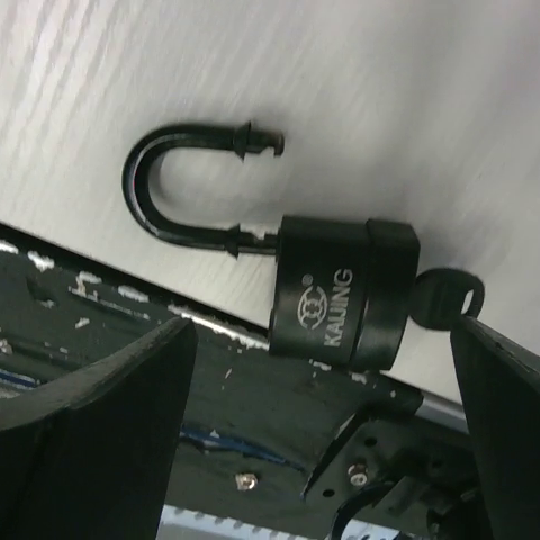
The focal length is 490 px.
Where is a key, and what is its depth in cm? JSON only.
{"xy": [444, 302], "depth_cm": 18.1}
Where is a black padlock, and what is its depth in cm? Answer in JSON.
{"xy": [344, 290], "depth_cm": 16.7}
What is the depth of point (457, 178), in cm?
17.8
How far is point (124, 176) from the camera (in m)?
0.161
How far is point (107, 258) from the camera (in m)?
0.180
